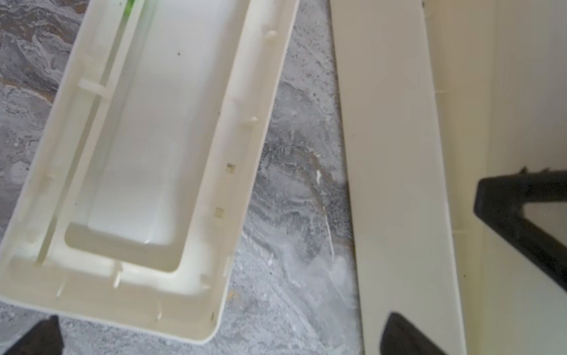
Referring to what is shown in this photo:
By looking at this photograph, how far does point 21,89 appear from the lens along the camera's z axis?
137 mm

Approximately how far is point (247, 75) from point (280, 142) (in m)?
0.04

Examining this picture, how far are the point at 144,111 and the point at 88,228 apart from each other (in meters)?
0.06

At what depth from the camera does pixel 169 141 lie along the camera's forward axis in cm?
16.7

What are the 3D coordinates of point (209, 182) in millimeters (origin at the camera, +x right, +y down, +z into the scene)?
(-38, 2, 168)

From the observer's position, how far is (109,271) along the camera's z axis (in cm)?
14.5

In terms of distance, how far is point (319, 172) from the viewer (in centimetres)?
20.5

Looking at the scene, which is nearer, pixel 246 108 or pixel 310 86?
pixel 246 108

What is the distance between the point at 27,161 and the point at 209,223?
0.09m

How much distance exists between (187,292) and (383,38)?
0.492ft

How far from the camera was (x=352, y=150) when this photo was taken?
0.20 meters

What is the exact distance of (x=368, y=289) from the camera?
0.671 ft

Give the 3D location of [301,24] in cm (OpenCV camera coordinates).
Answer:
(1.0, -8.7, 20.1)

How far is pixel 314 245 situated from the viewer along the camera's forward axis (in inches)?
7.99

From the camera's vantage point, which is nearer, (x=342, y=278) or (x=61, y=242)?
(x=61, y=242)

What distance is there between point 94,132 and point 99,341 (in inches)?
3.69

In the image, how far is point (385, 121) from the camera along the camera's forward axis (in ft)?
0.58

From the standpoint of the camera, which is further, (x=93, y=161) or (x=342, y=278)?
(x=342, y=278)

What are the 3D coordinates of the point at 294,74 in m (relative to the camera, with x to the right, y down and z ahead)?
(0.006, -0.057, 0.198)

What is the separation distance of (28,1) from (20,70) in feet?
0.11

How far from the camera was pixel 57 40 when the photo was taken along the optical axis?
144mm
